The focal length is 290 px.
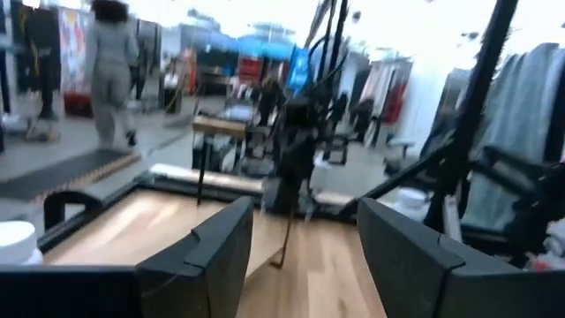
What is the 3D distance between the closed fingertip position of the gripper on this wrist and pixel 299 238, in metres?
0.51

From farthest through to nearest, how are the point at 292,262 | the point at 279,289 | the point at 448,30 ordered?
the point at 448,30, the point at 292,262, the point at 279,289

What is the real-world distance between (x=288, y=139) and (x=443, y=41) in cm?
445.4

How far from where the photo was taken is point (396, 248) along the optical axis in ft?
0.25

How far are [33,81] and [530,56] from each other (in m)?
5.39

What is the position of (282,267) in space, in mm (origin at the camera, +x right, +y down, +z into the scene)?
(-3, 184, 497)

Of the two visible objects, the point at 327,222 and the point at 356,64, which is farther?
the point at 356,64

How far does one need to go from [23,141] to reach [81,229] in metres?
3.66

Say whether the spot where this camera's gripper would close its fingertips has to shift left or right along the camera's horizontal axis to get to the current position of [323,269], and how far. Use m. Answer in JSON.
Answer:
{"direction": "right", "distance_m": 0.060}

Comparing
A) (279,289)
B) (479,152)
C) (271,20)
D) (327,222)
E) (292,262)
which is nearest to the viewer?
(279,289)

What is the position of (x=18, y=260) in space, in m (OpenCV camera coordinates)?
(-0.234, 0.087, 0.249)

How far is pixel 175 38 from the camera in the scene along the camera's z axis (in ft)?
15.51

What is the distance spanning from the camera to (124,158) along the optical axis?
123.39 inches

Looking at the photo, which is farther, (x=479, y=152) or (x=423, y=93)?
(x=423, y=93)

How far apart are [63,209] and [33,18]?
13.920 feet

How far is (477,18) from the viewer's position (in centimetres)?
363.9

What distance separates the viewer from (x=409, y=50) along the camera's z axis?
13.846ft

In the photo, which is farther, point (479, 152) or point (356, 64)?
point (356, 64)

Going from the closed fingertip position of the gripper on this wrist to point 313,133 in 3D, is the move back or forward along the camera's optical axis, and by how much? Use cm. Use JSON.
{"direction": "forward", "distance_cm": 41.2}

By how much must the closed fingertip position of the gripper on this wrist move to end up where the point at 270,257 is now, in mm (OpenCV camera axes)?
(-32, 131, 337)

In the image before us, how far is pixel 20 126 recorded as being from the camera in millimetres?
3159

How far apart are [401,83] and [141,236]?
178.48 inches

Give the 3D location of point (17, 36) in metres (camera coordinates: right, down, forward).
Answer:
(-3.086, -1.440, 3.274)

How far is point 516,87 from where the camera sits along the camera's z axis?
2.48 m

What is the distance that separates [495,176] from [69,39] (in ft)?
17.14

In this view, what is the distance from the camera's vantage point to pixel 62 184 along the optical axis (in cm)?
237.0

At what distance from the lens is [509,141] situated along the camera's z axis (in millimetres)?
2335
